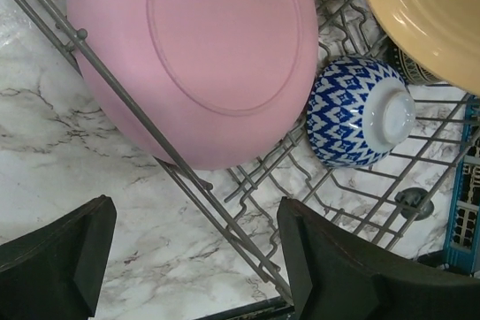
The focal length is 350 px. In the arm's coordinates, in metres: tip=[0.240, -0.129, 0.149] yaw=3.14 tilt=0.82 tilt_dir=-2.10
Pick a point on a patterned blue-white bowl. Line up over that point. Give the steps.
Patterned blue-white bowl: at (359, 110)
Where the gripper would land: (118, 156)
Gap right in the picture: about 0.197 m
Gap up in the picture: about 0.034 m
Picture right, in the arm's axes = (cos(yaw), sin(yaw)) = (cos(3.14), sin(3.14)) = (-1.000, 0.002)
Picture up, in the arm's axes = (-sin(yaw), cos(yaw)) = (-0.002, -1.000)
Move = gap right * picture right + gap up * picture up = 0.197 * (-1.000, 0.002) + 0.034 * (-0.002, -1.000) = (-0.197, -0.034) m
New position = tip + move = (0.240, -0.129) + (-0.197, -0.034) = (0.043, -0.163) m
Length of the move = sqrt((-0.197)^2 + (-0.034)^2) = 0.200 m
Lined up before the move (within 0.02 m)? 0.200 >= 0.02, so no
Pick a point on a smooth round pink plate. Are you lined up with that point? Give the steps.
Smooth round pink plate: at (209, 43)
Where the gripper would land: (118, 156)
Gap right in the picture: about 0.045 m
Gap up in the picture: about 0.079 m
Picture right, in the arm's axes = (cos(yaw), sin(yaw)) = (cos(3.14), sin(3.14)) = (-1.000, 0.002)
Picture up, in the arm's axes = (-sin(yaw), cos(yaw)) = (-0.002, -1.000)
Move = gap right * picture right + gap up * picture up = 0.045 * (-1.000, 0.002) + 0.079 * (-0.002, -1.000) = (-0.045, -0.079) m
New position = tip + move = (0.240, -0.129) + (-0.045, -0.079) = (0.195, -0.208) m
Length of the move = sqrt((-0.045)^2 + (-0.079)^2) = 0.091 m
Lined up (within 0.02 m)? 0.091 >= 0.02, so no
